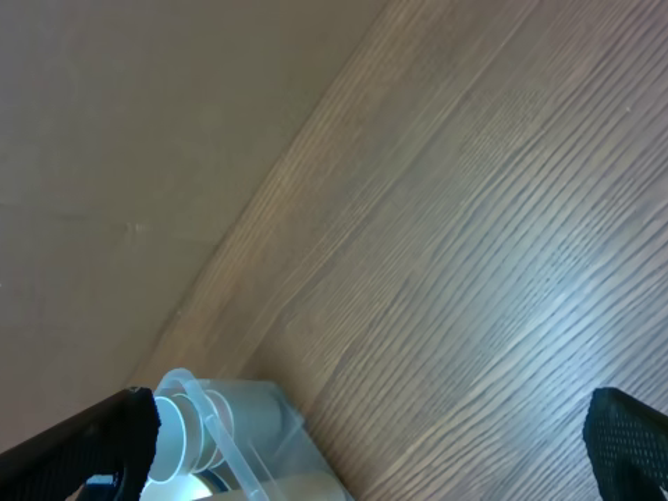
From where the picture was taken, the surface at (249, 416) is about 19in away.
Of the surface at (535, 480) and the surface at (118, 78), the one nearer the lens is the surface at (535, 480).
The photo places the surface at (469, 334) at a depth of 17in.
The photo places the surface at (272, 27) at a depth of 19in.
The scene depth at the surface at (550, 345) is 15in.
